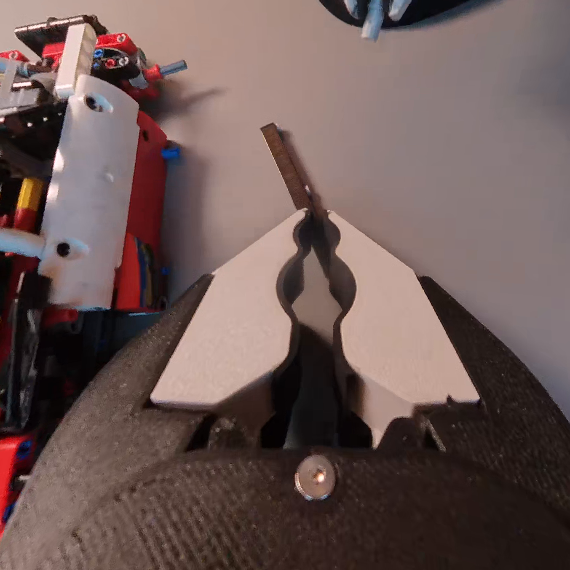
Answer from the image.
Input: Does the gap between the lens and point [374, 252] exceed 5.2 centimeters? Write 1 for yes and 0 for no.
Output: 1
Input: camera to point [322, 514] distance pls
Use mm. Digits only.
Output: 50
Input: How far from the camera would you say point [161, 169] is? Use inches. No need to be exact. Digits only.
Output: 7
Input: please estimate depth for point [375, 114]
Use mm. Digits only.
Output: 161
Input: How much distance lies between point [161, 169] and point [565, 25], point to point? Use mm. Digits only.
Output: 221
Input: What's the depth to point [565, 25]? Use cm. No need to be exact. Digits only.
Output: 14
